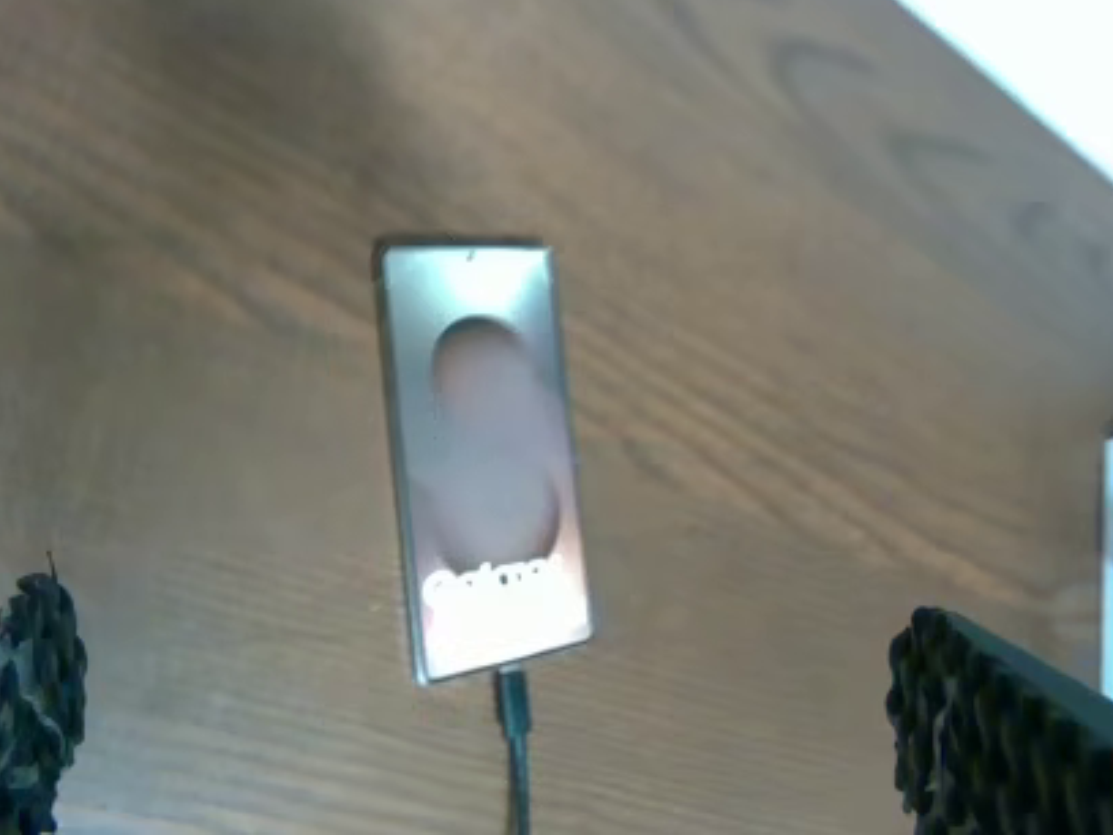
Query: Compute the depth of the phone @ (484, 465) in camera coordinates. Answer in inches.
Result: 13.5
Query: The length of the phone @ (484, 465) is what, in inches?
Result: 6.4
